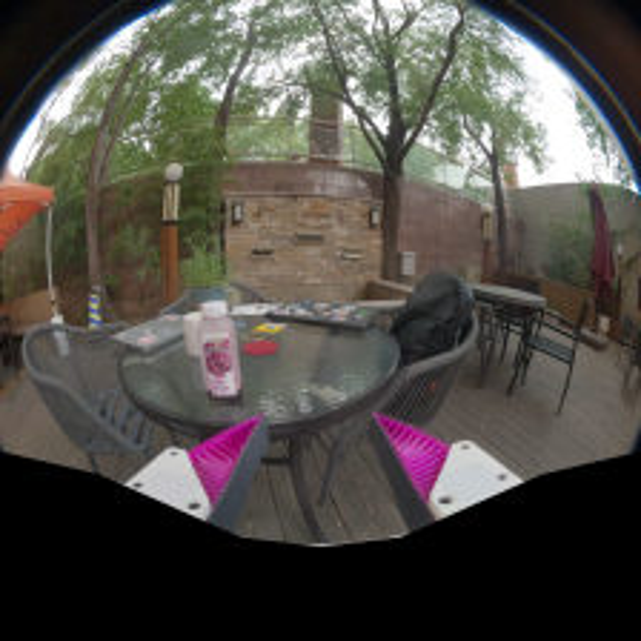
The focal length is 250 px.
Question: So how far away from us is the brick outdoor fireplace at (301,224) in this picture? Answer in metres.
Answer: The depth is 3.611 metres.

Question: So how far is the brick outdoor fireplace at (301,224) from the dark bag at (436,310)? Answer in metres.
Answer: I'd say 3.215 metres.

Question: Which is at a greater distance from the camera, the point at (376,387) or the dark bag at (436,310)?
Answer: Probably the dark bag at (436,310).

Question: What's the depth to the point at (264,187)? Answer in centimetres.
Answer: Roughly 336.6 centimetres from the viewpoint.

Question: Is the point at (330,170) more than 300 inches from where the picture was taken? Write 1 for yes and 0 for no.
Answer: 0

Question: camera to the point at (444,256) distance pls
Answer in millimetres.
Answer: That's 4452 millimetres.

